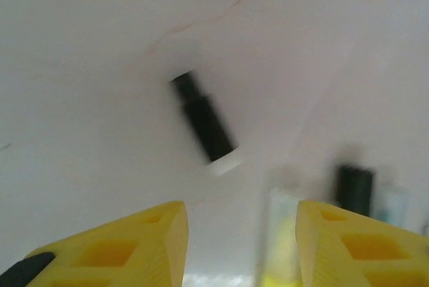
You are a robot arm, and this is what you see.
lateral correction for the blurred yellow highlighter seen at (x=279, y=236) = Right.
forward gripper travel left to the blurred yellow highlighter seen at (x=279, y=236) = 28 millimetres.
